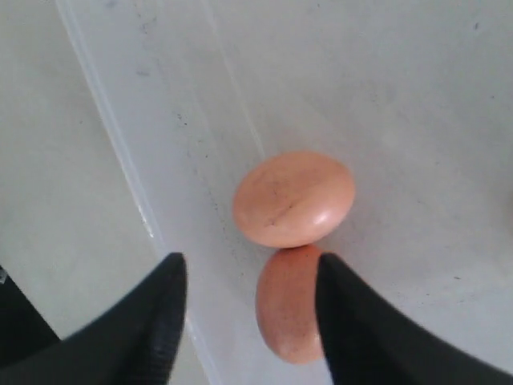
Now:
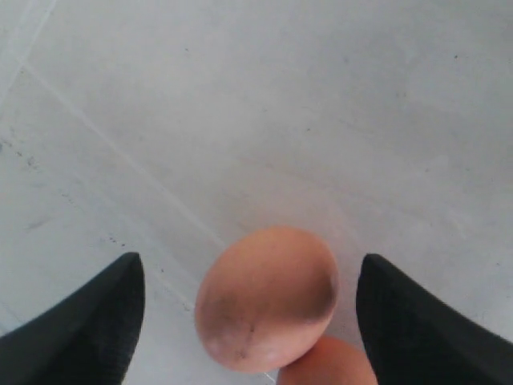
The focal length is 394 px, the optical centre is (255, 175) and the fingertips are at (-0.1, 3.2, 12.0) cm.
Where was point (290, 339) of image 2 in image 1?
[312, 224]
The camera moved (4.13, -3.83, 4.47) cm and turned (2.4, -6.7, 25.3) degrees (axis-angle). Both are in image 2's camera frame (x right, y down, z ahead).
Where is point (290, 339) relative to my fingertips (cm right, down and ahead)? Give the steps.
Same point in image 1: (312, 224)
Lens distortion: small
Without the rotation = (312, 224) rotated by (-2.4, 6.7, -25.3) degrees = (379, 202)
Disparity in y = 202 - 339 = -137 px
Pixels from centre = 202 - 175 = 27 px
Depth = (focal length * move down - pixels from centre * move ahead) / disparity = (394 * (-3.83) - 27 * 4.47) / (-137) = (-1509.02 - 120.69) / (-137) = -1629.71 / (-137) = 11.9 cm
Right of the camera = (x - centre x) * depth / focal length = (290 - 255) * 11.9 / 394 = 1.1 cm
Down from the camera = (y - centre y) * depth / focal length = (339 - 175) * 11.9 / 394 = 5.0 cm
From the fingertips = (right, down, depth) - fingertips = (1.1, 5.0, 11.9) - (-0.1, 3.2, 12.0) = (1.2, 1.8, -0.1) cm
Between the fingers? maybe
